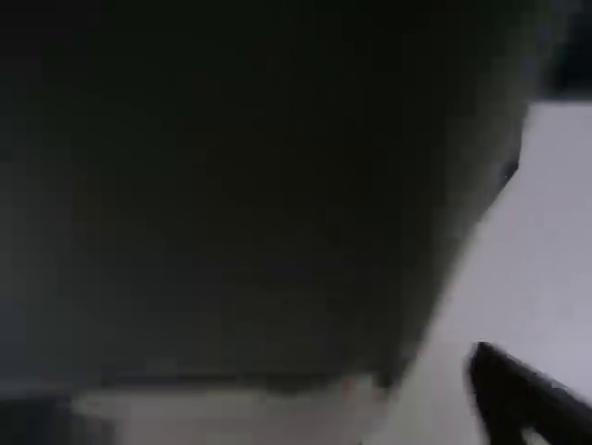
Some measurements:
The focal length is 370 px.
From the camera's point of view, which is nearer: the point at (x=502, y=387) or the point at (x=436, y=405)?
point at (x=502, y=387)
What depth would a depth sensor at the camera report for the point at (x=478, y=311) in millimeters?
137
What's the spatial distance between the point at (x=502, y=387) and the point at (x=535, y=301) in millimeters?
69
between the point at (x=562, y=311) and the point at (x=488, y=403) which is further from camera
point at (x=562, y=311)
Estimate the camera's range to the point at (x=535, y=301). Answer in millimeters.
138
Range to the point at (x=474, y=272) in millimeters?
139
Find the distance between the point at (x=436, y=405) and the point at (x=474, y=272). Answer in millimeters.
51
what is distance between the point at (x=478, y=311) and the point at (x=562, y=311)
Answer in millimeters.
34
